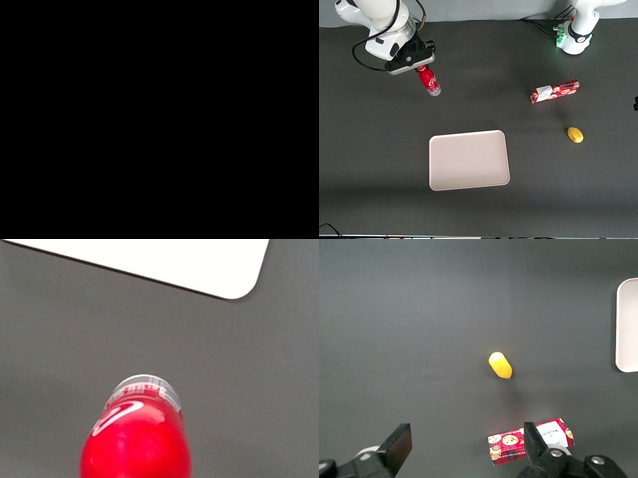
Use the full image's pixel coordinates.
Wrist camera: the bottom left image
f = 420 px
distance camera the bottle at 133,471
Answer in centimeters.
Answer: 15.5cm
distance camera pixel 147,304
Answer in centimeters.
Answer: 57.8cm
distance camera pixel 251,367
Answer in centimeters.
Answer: 59.0cm
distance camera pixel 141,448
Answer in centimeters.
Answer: 16.4cm
